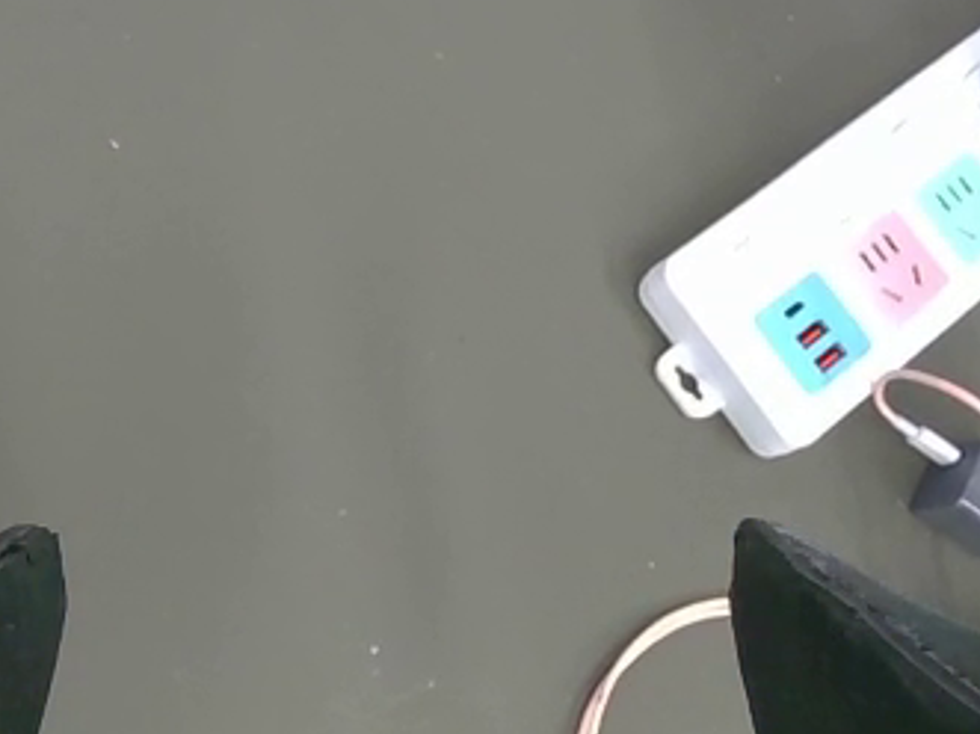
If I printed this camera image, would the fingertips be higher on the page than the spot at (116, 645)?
Yes.
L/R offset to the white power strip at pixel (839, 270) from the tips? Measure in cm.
I'd say 15.4 cm right.
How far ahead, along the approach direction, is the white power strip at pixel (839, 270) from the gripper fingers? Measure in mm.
213 mm in the pointing direction.
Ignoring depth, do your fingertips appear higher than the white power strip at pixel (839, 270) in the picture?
No.
